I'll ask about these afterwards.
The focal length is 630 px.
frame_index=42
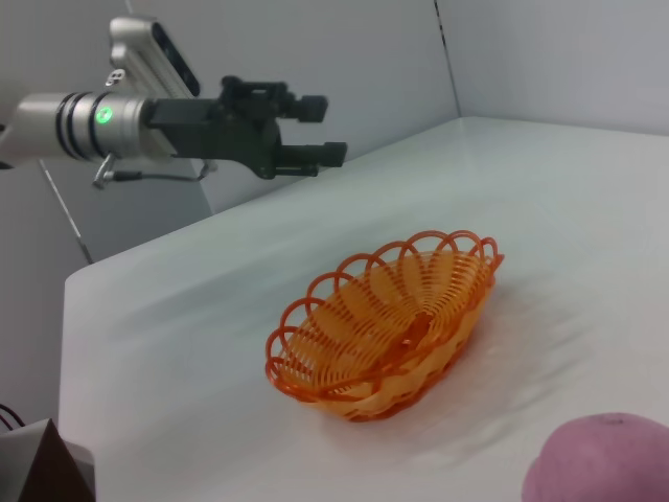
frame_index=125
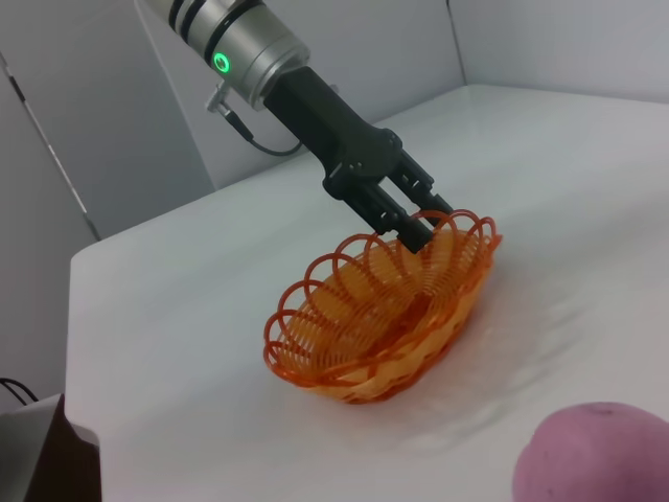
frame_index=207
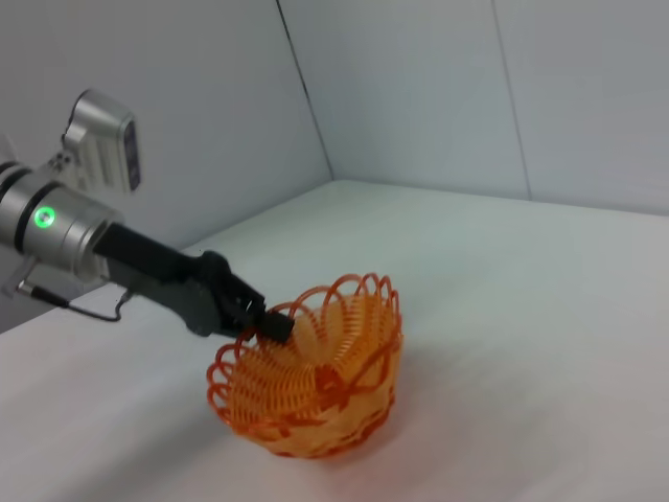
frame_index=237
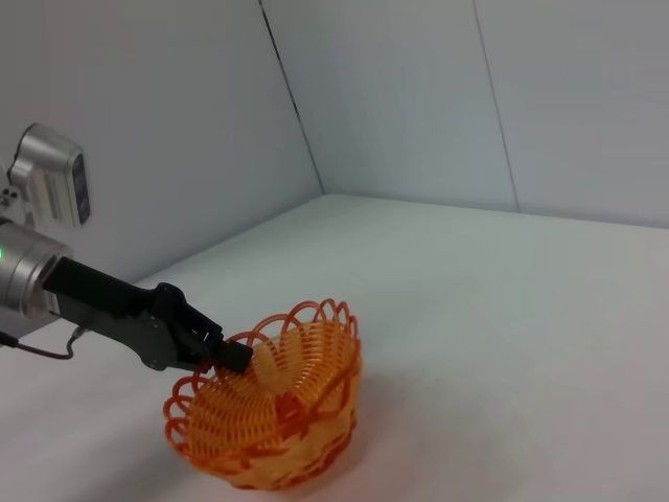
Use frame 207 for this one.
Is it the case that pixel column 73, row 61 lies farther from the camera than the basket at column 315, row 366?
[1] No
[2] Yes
2
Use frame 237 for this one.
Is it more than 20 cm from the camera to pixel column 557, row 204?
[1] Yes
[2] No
1
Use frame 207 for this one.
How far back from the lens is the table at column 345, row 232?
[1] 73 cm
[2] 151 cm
1
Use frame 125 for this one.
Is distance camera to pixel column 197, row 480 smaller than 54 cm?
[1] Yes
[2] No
1
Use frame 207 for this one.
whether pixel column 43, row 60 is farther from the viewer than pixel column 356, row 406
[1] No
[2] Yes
2
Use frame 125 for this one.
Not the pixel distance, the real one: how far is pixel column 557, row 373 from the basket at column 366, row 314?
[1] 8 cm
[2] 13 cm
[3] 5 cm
2
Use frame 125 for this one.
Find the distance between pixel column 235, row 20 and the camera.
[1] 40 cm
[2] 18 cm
1
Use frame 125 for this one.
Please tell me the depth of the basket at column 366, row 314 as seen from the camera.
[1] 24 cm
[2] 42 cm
2
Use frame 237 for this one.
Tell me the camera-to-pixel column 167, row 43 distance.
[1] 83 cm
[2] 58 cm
1
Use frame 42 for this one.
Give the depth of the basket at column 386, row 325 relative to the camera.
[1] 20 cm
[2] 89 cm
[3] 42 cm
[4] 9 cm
3
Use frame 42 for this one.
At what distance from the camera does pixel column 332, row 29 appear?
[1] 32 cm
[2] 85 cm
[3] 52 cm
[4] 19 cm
2
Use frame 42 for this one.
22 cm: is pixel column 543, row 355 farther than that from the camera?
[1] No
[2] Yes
2
